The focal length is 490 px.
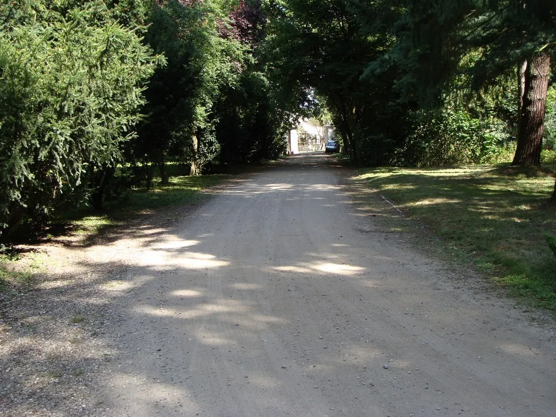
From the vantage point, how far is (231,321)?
16.9 ft

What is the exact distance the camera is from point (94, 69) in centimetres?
851

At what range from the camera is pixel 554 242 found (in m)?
5.67

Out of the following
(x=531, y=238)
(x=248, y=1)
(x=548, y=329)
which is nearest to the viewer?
(x=548, y=329)

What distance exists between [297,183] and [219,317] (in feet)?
45.5

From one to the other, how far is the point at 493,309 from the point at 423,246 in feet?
9.43

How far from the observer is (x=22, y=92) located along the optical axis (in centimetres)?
706

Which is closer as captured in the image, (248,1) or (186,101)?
(186,101)

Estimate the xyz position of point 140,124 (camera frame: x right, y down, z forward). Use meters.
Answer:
(-3.42, -2.09, 12.16)

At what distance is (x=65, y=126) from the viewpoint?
24.4 ft

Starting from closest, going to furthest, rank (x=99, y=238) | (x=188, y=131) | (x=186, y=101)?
(x=99, y=238) → (x=186, y=101) → (x=188, y=131)

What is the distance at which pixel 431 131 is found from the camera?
24.8 m

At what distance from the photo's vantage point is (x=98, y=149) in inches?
329

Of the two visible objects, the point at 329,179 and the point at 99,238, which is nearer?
the point at 99,238

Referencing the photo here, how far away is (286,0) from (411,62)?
749 inches

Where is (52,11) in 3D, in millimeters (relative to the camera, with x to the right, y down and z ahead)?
(-4914, -4288, 10648)

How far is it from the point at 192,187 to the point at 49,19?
325 inches

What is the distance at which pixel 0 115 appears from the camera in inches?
269

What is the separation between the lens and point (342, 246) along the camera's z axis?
27.2 feet

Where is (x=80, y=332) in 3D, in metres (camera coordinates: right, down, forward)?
(-2.02, 1.27, 5.00)

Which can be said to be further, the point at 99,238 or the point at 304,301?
the point at 99,238

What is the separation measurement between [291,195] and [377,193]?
2.69 m

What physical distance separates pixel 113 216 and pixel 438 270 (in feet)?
26.6
